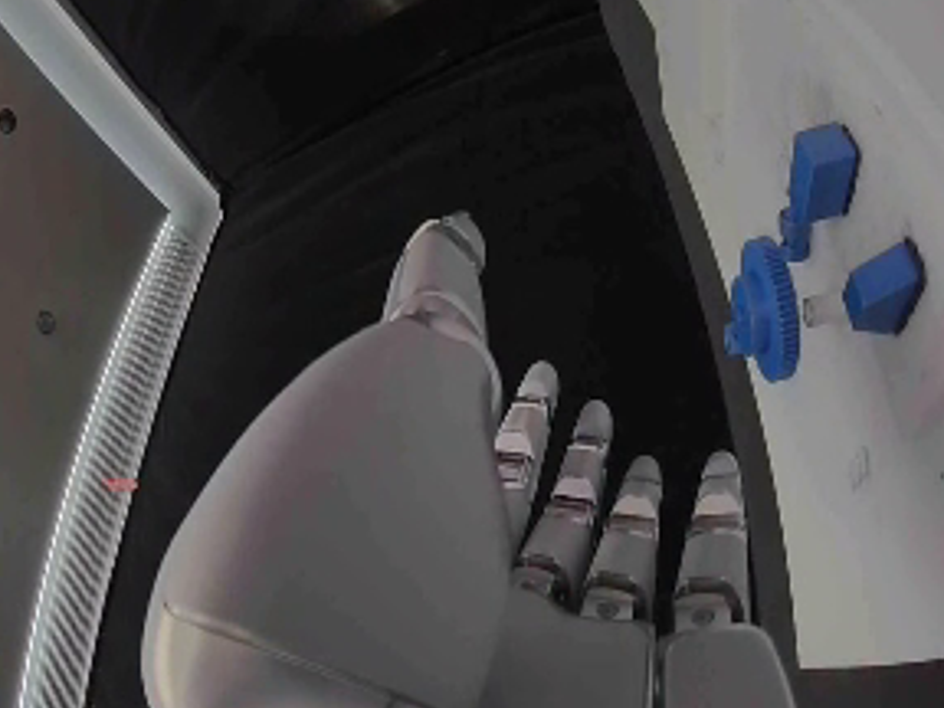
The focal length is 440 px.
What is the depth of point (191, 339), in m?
1.34
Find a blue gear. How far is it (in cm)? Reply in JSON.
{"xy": [762, 329], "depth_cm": 17.7}
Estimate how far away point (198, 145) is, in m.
1.63
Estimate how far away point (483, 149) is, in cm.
99.6
